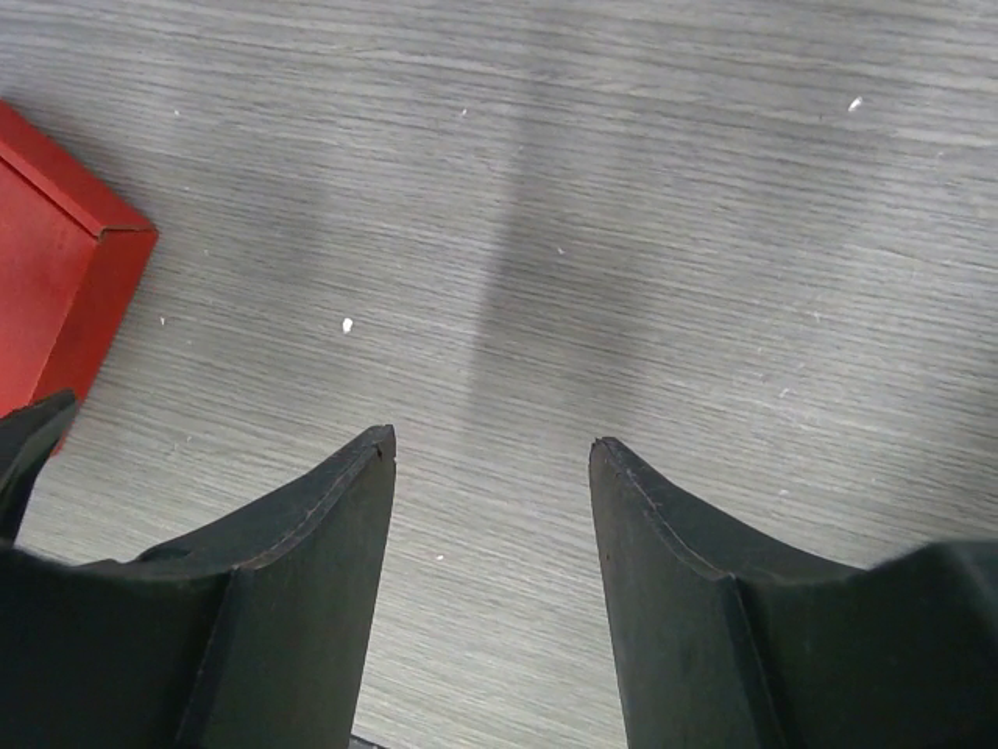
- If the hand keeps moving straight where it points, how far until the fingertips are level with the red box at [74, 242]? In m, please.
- around 0.086 m
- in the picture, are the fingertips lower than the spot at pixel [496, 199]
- yes
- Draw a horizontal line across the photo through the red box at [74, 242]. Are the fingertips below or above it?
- below
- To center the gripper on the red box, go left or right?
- left
